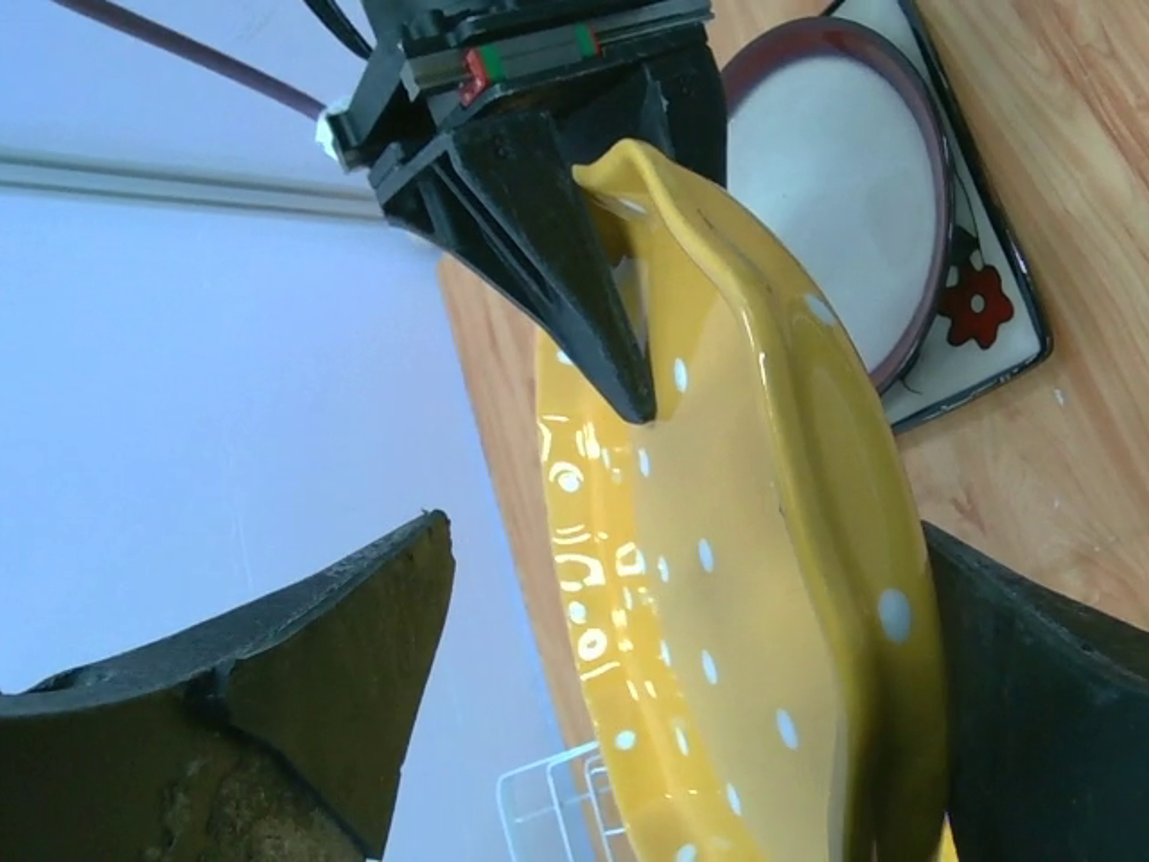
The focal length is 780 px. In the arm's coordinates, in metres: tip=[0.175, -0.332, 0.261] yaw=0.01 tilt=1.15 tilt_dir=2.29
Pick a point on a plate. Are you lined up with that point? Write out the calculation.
Plate: pixel (749, 541)
Where the gripper would land if it went straight down: (753, 517)
Offset right in the picture ≈ -0.003 m
Offset up in the picture ≈ -0.005 m
Picture right, in the arm's axes = (cos(yaw), sin(yaw)) = (cos(0.01), sin(0.01)) = (1.000, 0.010)
Picture up, in the arm's axes = (-sin(yaw), cos(yaw)) = (-0.010, 1.000)
Move = offset right × picture right + offset up × picture up = -0.003 × (1.000, 0.010) + (-0.005) × (-0.010, 1.000) = (-0.003, -0.005) m
New position = tip + move = (0.175, -0.332) + (-0.003, -0.005) = (0.172, -0.337) m
Length of the move = √((-0.003)² + (-0.005)²) = 0.006 m
Lined up (within 0.02 m)? 0.006 < 0.02, so yes
